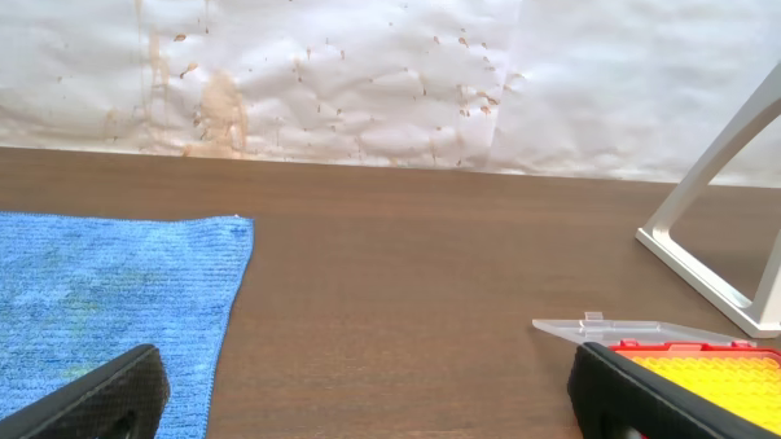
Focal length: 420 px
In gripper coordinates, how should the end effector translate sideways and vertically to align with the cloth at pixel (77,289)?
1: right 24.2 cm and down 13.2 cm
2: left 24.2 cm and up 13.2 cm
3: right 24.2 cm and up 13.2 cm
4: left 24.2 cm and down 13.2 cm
4
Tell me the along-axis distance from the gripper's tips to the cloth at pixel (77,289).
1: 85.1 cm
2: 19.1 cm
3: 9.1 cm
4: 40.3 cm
2
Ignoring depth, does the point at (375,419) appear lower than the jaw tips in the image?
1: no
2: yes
2
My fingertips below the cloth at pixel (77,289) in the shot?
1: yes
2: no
1
